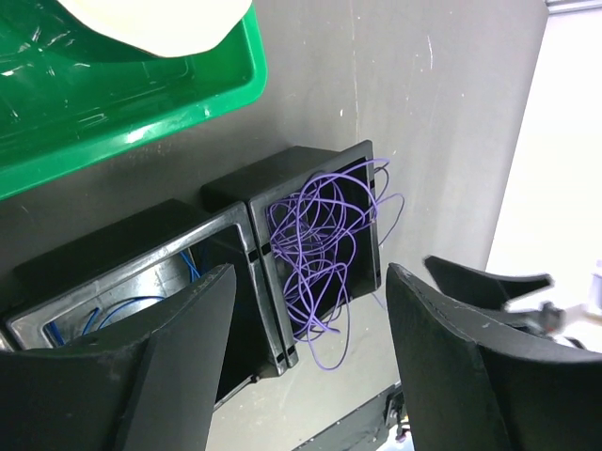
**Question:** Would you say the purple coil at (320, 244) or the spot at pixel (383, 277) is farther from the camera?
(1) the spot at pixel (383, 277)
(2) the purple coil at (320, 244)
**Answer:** (1)

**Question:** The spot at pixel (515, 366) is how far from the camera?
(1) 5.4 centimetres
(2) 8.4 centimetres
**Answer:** (1)

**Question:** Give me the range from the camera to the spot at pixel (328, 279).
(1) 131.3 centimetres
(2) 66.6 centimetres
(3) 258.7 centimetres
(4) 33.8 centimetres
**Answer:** (4)

